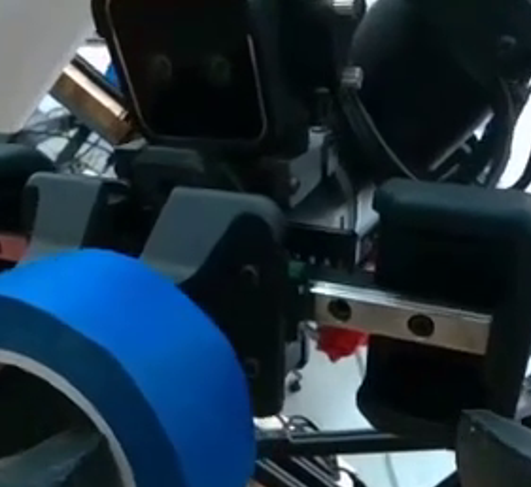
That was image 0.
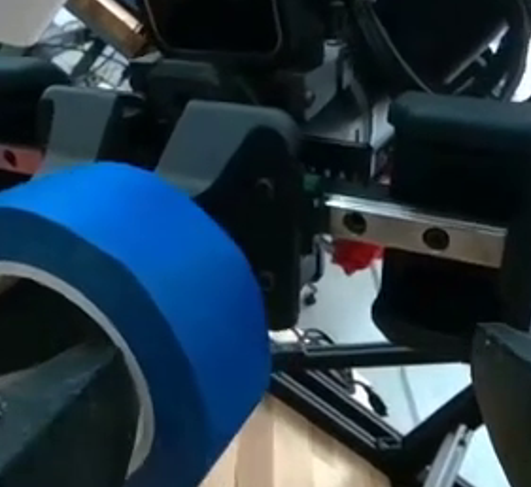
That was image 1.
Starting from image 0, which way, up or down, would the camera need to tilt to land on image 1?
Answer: down
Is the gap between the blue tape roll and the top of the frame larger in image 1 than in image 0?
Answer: no
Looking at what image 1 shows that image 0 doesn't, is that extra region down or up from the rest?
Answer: down
